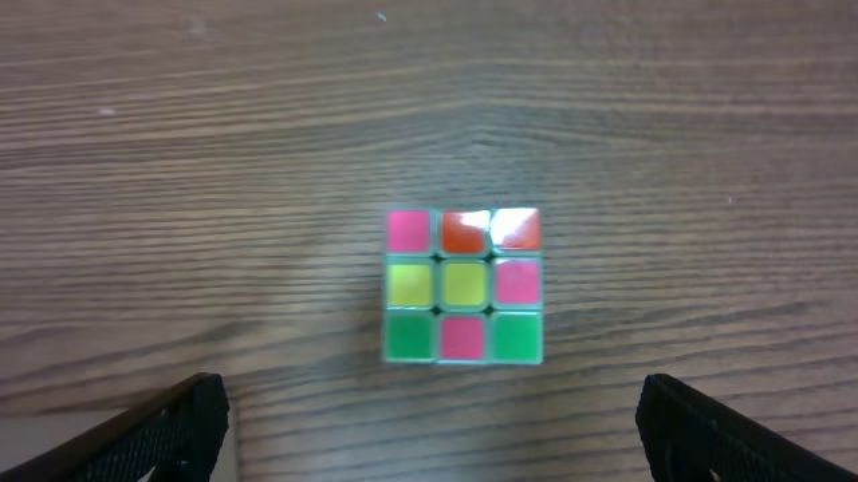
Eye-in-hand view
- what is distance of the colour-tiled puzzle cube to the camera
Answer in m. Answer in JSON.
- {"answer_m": 0.151}
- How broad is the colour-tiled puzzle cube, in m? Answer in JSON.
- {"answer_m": 0.054}
